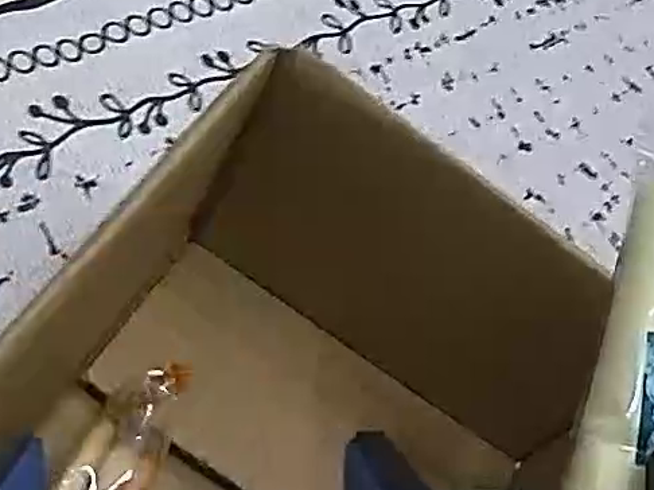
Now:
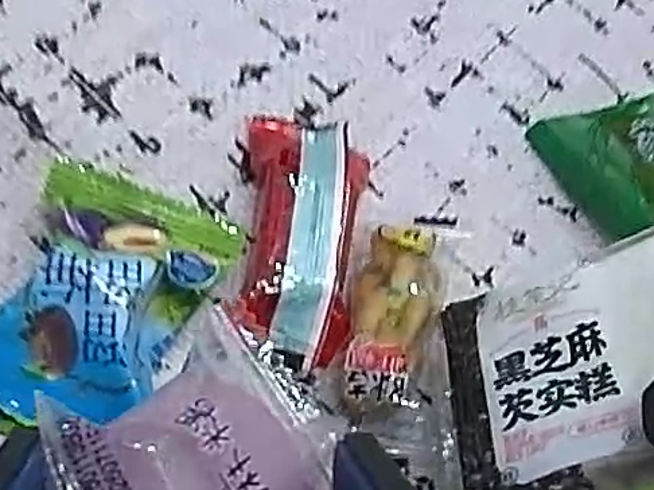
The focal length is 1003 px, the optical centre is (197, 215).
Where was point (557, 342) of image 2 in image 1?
out of view
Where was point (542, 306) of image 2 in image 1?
out of view
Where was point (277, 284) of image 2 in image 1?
out of view
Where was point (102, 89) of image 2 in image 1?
hidden
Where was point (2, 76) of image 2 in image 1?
hidden
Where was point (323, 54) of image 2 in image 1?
out of view
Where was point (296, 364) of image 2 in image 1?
out of view
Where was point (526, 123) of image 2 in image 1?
out of view
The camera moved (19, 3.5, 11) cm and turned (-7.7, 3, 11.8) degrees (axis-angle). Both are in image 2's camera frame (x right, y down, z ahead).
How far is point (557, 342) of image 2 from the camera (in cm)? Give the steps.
Same point in image 1: out of view, so can't triangulate
Depth: about 21.3 cm
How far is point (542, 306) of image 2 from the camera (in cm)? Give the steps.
Same point in image 1: out of view, so can't triangulate
Depth: about 22.1 cm
